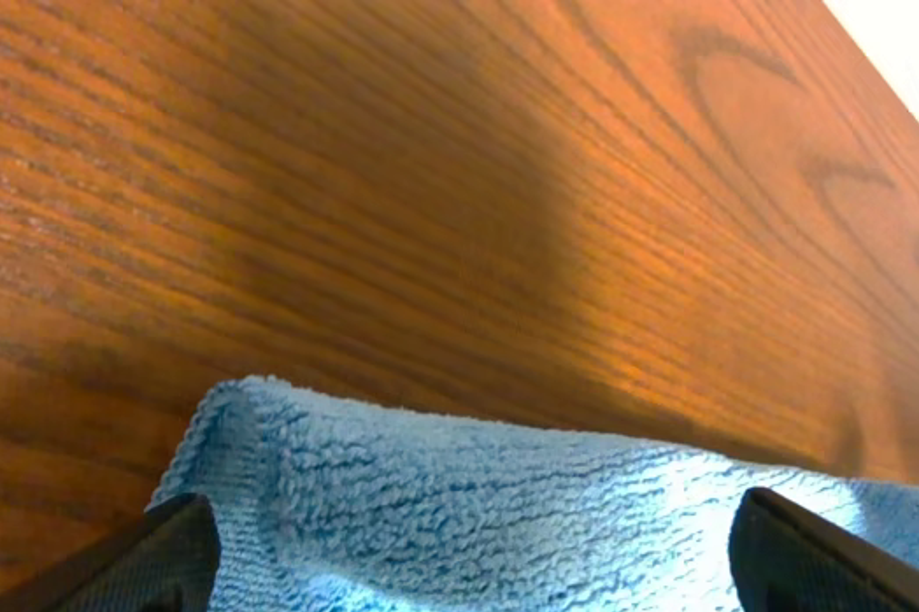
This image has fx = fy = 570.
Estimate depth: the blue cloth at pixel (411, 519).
0.105 m or so.
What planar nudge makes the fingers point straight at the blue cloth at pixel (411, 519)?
About 0.009 m left and 0.008 m down.
